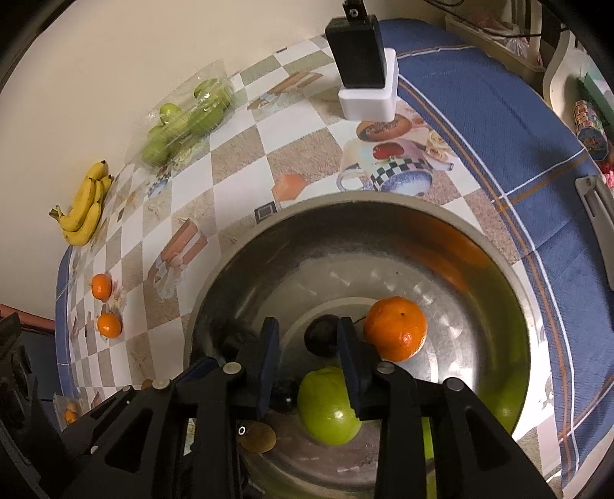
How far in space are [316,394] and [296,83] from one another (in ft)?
1.066

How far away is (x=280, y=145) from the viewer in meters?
0.213

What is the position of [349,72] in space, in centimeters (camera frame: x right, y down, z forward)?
(3.7, -16.0, 14.7)

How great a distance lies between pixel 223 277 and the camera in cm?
16.0

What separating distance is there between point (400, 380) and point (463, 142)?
0.640 ft

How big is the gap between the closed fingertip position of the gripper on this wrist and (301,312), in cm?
3.5

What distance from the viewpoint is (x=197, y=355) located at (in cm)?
15.4

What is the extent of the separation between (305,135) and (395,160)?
0.302 ft

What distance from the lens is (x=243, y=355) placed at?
0.295 feet

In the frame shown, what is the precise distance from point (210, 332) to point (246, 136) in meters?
0.210

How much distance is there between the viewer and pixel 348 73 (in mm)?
148

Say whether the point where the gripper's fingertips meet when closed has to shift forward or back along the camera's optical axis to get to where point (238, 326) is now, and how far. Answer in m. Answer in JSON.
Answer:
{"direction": "forward", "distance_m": 0.041}

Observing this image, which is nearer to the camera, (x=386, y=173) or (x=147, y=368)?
(x=386, y=173)

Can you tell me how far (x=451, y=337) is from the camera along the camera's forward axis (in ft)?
0.408

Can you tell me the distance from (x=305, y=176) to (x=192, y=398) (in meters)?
0.180

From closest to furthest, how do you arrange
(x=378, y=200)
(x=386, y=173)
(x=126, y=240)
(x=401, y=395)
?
1. (x=401, y=395)
2. (x=378, y=200)
3. (x=386, y=173)
4. (x=126, y=240)

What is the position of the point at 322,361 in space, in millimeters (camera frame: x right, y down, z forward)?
(11, 66, 151)

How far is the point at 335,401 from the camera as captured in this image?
0.110 metres

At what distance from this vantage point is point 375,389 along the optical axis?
0.238 feet

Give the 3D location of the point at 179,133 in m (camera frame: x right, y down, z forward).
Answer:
(-0.166, -0.172, 0.243)

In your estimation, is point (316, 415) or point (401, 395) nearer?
point (401, 395)

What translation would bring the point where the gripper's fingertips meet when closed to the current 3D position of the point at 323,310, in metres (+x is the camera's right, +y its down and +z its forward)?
(0.011, -0.005, 0.030)

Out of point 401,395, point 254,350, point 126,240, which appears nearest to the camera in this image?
point 401,395

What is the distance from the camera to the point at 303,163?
0.197 metres

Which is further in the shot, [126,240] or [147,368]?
[126,240]

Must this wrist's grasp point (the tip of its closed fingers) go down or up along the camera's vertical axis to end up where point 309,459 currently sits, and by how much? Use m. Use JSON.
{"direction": "down", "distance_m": 0.111}

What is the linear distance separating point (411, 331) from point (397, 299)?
20 millimetres
